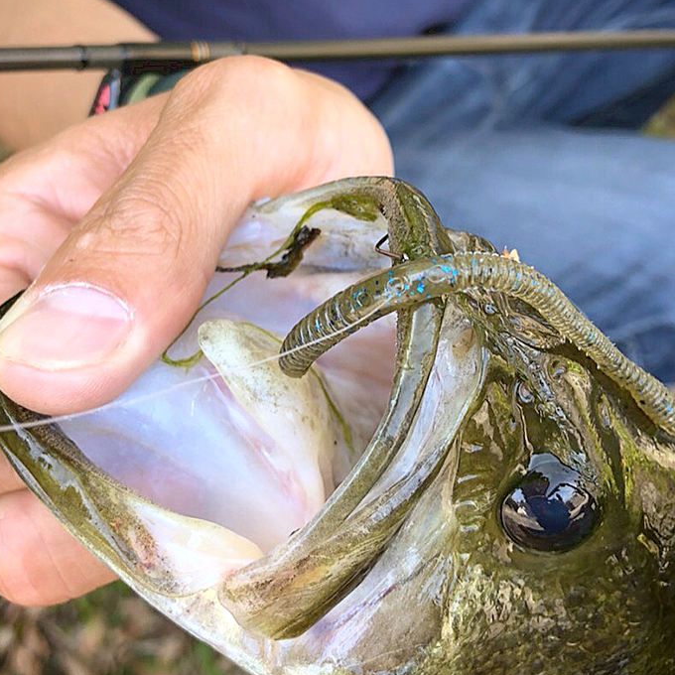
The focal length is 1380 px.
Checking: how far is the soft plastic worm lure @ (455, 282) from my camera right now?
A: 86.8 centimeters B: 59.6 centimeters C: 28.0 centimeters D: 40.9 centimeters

C

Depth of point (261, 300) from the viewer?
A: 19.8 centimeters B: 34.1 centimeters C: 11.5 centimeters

B

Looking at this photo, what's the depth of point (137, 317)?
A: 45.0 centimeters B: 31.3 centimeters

B

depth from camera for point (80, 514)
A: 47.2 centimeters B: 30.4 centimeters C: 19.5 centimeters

B

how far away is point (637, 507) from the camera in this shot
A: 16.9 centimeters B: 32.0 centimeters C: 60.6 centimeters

B

